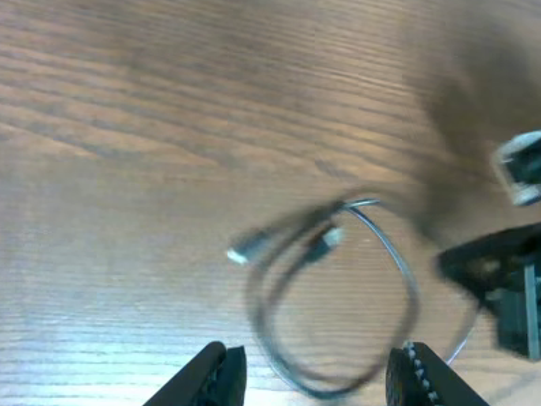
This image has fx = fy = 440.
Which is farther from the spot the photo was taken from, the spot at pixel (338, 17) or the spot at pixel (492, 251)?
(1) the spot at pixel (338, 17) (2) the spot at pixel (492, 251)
1
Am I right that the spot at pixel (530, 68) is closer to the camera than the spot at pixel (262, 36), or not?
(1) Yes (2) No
2
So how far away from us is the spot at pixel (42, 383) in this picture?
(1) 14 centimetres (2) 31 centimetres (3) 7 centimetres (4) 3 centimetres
2
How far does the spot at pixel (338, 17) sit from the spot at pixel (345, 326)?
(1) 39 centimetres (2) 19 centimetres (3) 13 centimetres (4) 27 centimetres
4
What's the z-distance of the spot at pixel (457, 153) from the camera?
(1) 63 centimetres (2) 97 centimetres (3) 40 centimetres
3
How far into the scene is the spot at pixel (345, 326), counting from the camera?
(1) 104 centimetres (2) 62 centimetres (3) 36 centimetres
3
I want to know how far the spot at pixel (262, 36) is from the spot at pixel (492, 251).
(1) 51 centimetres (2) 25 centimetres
2
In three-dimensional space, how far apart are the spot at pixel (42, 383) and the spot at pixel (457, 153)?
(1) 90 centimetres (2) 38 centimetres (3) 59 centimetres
2
